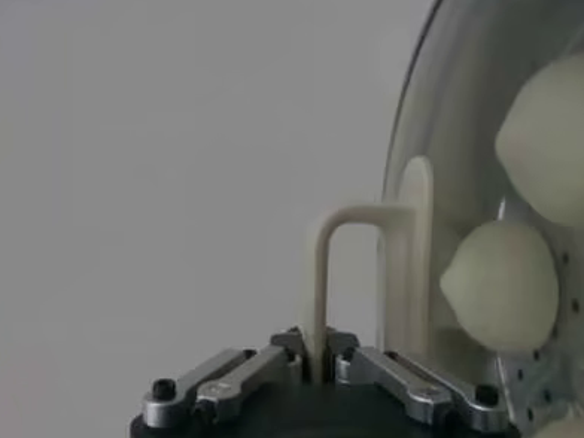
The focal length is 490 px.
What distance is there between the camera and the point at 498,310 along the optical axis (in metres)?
0.25

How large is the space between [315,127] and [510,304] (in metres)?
0.31

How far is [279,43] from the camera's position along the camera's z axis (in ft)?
1.66

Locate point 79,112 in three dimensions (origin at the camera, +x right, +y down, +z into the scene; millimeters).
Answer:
(-214, -107, 492)

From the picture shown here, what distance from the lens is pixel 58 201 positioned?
0.49m

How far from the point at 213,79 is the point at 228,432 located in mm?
416

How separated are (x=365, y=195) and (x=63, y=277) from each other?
0.32 m

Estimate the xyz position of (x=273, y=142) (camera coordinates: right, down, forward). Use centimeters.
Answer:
(-1.9, -7.9, 50.8)

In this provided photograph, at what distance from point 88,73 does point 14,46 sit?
78 millimetres

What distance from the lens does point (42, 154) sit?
0.49 m

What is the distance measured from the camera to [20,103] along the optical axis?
19.19 inches

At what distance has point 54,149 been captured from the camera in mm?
491

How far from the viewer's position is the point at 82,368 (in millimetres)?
498

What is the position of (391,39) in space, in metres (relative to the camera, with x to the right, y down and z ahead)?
(0.104, -0.189, 0.514)

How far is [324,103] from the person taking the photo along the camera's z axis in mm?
511

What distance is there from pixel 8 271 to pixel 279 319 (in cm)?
27.8

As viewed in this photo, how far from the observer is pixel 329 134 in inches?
20.21

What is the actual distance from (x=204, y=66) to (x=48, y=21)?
16.2cm
